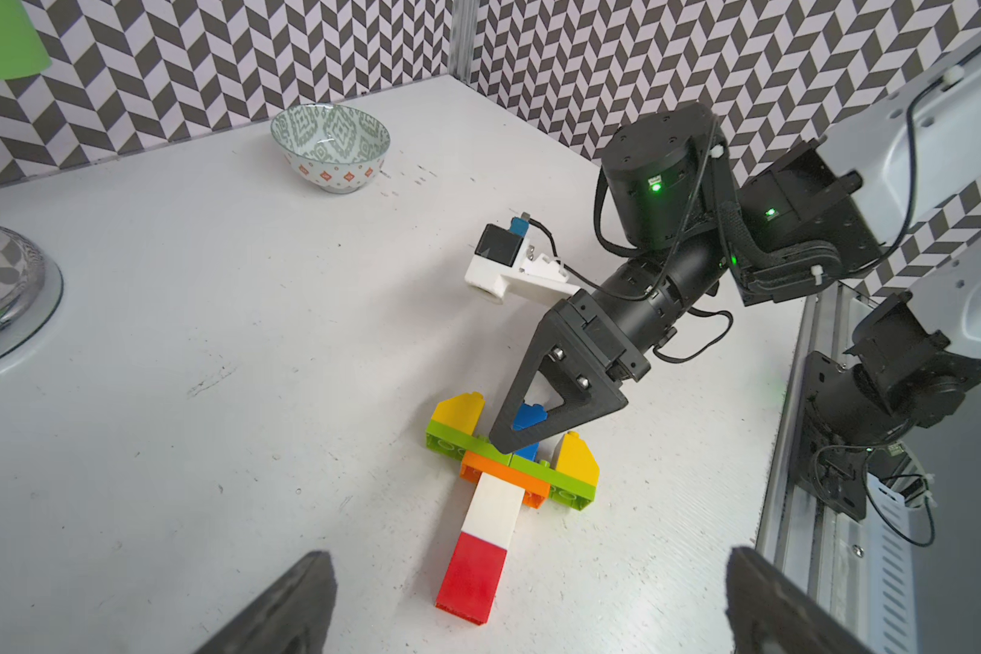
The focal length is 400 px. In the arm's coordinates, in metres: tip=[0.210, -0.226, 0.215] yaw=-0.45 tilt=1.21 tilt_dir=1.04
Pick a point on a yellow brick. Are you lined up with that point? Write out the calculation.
Yellow brick: pixel (456, 413)
Spot straight below the gripper: (432, 651)
Gap right in the image ≈ 0.001 m
Gap up in the image ≈ 0.131 m
Image right, in the arm's axes = (cos(yaw), sin(yaw)) = (cos(-0.45), sin(-0.45)) = (0.900, -0.435)
Image up, in the arm's axes = (-sin(yaw), cos(yaw)) = (0.435, 0.900)
Move = gap right × image right + gap up × image up = 0.001 × (0.900, -0.435) + 0.131 × (0.435, 0.900) = (0.058, 0.117) m
New position = tip + move = (0.210, -0.226) + (0.058, 0.117) = (0.268, -0.109) m
Length of the move = √(0.058² + 0.117²) = 0.131 m
Lined up (within 0.02 m)? 0.131 ≥ 0.02, so no
